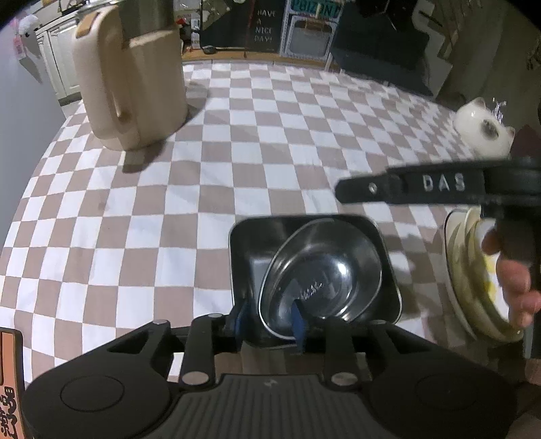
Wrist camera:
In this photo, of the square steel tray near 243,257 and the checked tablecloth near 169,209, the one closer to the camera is the square steel tray.
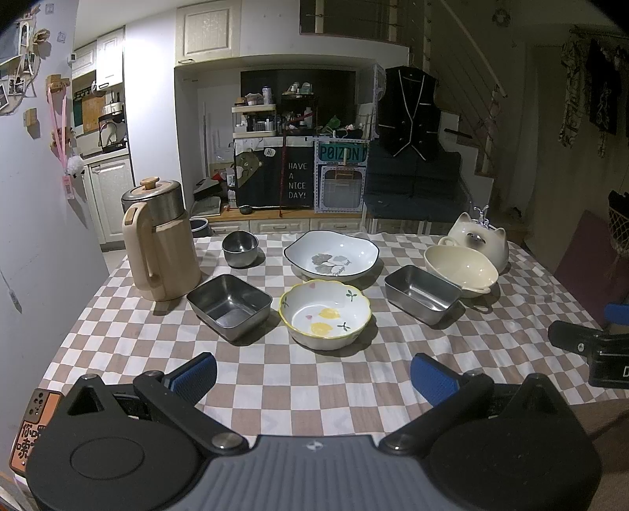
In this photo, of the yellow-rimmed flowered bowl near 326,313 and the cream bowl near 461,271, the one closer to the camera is the yellow-rimmed flowered bowl.
